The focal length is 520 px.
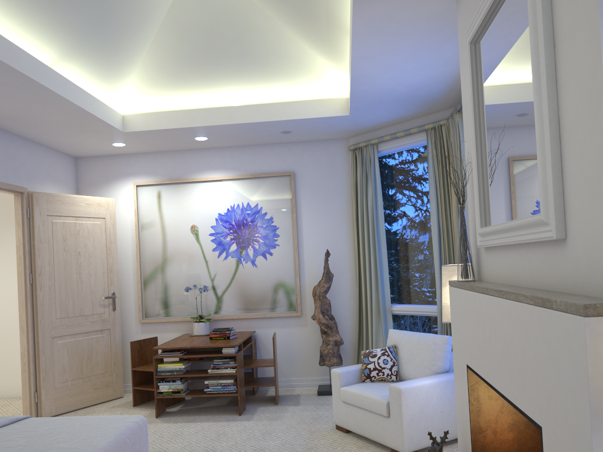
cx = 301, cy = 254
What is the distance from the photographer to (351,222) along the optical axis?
17.2 ft

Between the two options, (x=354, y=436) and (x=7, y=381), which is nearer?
(x=354, y=436)

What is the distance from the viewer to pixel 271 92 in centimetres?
454

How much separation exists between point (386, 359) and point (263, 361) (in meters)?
1.44

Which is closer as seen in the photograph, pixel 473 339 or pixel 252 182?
pixel 473 339

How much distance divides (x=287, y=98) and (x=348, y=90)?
1.76ft

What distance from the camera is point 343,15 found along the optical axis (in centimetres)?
329

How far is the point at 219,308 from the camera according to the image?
210 inches

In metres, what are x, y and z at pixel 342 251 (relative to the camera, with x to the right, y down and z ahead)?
(0.41, -0.02, 5.26)

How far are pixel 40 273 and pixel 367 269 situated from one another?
2977mm

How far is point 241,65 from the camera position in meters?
4.31

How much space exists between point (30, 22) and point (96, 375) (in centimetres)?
320

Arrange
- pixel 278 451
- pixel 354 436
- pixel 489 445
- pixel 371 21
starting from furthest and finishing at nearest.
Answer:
pixel 354 436, pixel 278 451, pixel 371 21, pixel 489 445

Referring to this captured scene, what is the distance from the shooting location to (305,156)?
5.31 meters

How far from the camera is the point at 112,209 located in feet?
17.3

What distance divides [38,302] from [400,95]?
3.54 meters

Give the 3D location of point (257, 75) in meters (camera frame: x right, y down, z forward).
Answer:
(-0.38, -1.51, 4.40)

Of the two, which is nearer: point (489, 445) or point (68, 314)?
point (489, 445)

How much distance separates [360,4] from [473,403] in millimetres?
1939

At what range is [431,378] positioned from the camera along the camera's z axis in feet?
11.3

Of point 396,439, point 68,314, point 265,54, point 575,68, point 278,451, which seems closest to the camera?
point 575,68

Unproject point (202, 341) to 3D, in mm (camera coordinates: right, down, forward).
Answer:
(-892, 793, 4714)

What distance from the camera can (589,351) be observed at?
1.11 meters
